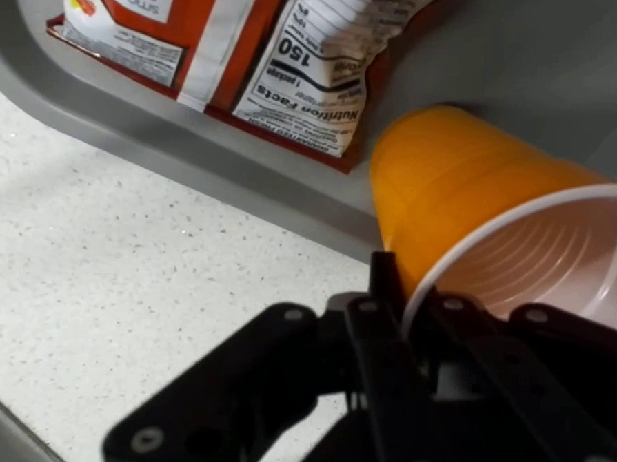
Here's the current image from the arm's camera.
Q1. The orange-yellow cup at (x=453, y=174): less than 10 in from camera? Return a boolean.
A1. true

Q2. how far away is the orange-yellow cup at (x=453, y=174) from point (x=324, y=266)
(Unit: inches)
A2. 5.3 in

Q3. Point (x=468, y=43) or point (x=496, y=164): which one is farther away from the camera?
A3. point (x=468, y=43)

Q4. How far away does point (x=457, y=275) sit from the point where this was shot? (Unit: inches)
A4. 8.4 in

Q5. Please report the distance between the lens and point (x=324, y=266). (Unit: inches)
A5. 11.2 in

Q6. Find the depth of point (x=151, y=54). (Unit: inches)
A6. 7.3 in

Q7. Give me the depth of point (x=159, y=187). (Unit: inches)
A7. 10.2 in

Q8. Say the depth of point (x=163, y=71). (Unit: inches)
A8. 7.6 in

